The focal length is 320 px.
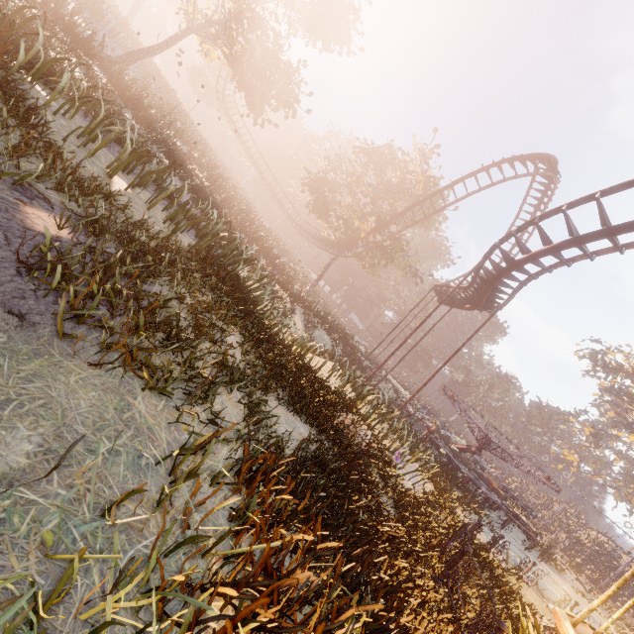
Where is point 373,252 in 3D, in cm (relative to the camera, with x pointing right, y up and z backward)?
(678, 772, -3772)

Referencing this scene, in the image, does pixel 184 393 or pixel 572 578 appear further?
pixel 572 578

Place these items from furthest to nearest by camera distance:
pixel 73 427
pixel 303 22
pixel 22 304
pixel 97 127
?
pixel 303 22
pixel 97 127
pixel 22 304
pixel 73 427

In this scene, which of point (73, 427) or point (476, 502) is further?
point (476, 502)

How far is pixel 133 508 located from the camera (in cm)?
186

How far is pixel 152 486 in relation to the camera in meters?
2.08

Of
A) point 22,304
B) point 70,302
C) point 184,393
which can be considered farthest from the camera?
point 184,393

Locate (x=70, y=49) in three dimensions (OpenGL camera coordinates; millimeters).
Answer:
(-9501, 10342, -12234)

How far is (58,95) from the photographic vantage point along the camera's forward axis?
25.7 ft

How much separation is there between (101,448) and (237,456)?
5.48 ft

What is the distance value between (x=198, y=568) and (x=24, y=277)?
2.68 meters

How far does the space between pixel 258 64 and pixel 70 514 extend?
76.5 ft

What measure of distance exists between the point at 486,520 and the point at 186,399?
2024 centimetres

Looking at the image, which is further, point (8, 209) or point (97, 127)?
point (97, 127)

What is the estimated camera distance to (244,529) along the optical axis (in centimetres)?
222

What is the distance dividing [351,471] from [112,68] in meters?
21.6

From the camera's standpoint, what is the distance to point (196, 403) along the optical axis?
341cm

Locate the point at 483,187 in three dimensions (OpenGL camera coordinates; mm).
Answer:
(13074, 10125, -24828)

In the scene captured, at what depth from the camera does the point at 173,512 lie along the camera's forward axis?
2.07m

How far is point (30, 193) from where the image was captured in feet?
12.7

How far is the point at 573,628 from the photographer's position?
6.24 metres

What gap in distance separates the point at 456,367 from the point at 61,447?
8169cm

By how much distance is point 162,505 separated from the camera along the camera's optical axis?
204cm
